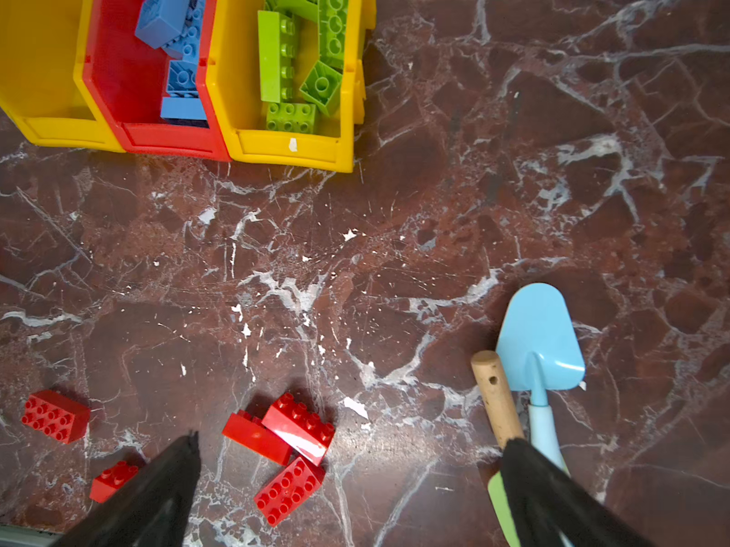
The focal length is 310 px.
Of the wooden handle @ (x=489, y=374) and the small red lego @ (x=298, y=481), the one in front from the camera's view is the wooden handle.
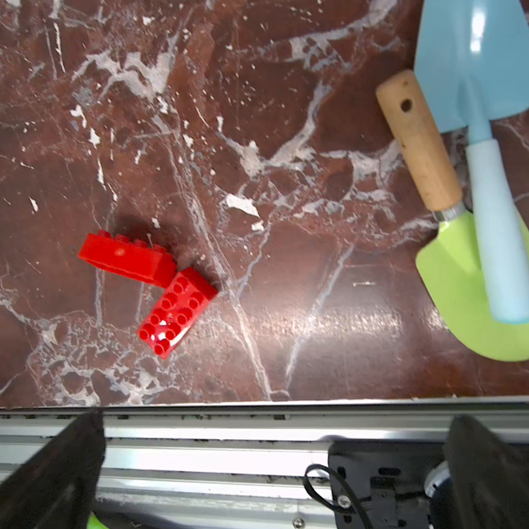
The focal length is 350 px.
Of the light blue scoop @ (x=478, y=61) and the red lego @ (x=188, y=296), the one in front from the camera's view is the light blue scoop.
